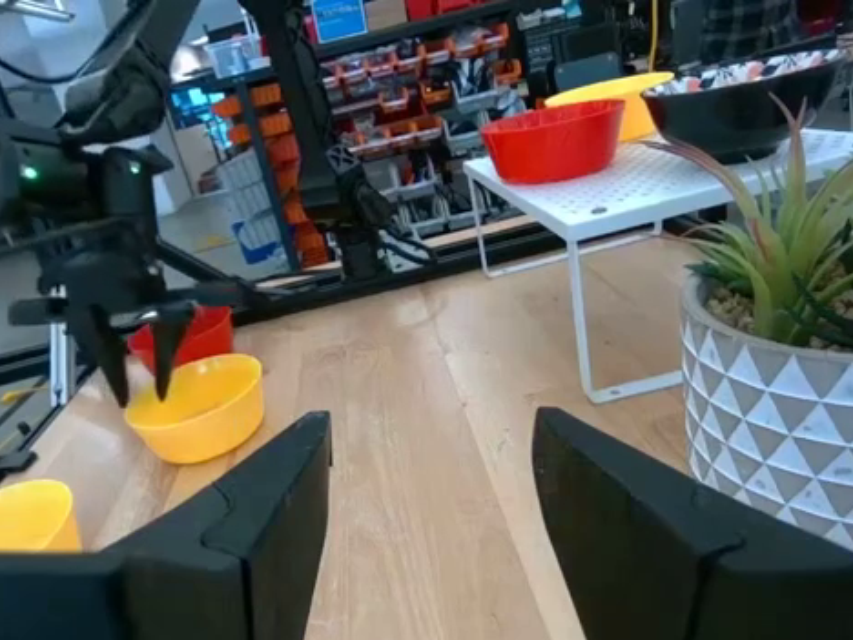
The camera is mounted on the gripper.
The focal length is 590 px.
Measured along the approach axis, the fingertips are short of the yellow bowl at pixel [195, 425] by 30.4 centimeters.
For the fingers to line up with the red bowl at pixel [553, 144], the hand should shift 13.3 centimeters right.
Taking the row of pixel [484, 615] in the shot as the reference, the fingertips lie above it.
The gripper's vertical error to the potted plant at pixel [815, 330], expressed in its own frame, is 2.2 centimeters down.
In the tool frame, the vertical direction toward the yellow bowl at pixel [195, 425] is down.
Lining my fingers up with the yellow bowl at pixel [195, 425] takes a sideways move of 14.6 centimeters left.
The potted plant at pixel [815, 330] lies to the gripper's right.
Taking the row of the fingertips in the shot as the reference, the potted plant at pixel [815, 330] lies above it.
